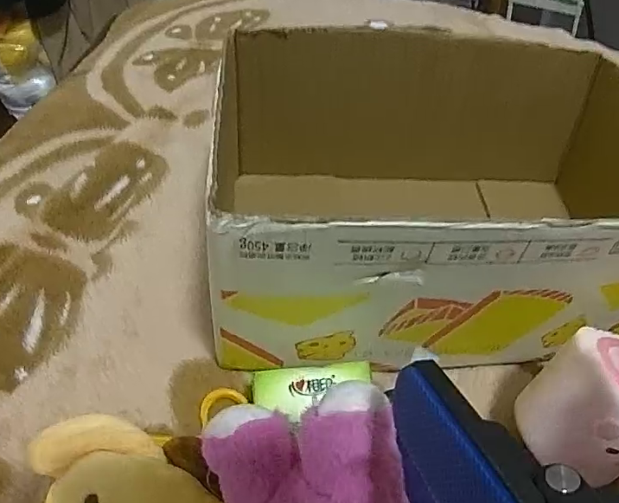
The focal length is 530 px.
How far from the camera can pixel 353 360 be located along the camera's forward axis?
25.3 cm

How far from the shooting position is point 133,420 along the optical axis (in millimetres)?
231

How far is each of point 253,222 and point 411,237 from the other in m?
0.055

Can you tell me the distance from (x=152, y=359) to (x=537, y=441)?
0.189 meters

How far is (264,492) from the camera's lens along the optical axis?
14.6 cm

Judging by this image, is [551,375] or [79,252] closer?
[551,375]

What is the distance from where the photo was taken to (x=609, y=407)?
0.606 ft

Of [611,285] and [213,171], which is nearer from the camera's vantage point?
[213,171]

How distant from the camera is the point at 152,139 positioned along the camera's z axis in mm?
377

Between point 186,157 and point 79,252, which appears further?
point 186,157

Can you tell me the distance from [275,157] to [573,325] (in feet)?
0.674

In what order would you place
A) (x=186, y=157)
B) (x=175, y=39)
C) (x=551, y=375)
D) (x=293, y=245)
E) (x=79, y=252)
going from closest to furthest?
(x=293, y=245) → (x=551, y=375) → (x=79, y=252) → (x=186, y=157) → (x=175, y=39)

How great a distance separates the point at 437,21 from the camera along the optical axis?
558 mm

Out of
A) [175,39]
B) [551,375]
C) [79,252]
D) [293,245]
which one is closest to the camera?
[293,245]

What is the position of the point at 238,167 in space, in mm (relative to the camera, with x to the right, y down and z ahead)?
(-45, -54, 337)

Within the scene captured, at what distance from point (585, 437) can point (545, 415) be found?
0.90 inches

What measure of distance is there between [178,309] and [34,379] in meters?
0.085

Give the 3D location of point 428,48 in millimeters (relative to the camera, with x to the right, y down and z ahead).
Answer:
(72, -110, 283)

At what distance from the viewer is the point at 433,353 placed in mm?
254

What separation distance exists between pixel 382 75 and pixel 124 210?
18.1cm

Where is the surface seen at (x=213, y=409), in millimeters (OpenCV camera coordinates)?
(-42, 74, 238)

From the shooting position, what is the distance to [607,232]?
19.2 cm

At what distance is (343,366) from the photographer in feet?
0.768
